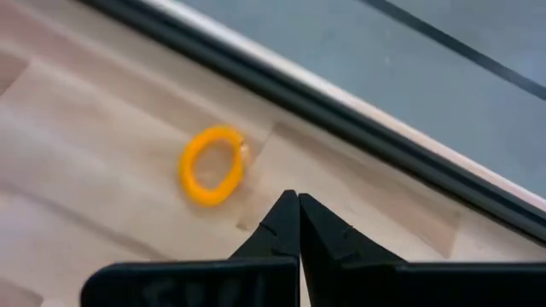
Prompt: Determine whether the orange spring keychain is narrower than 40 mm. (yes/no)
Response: No.

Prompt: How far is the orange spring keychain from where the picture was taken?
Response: 232 mm.

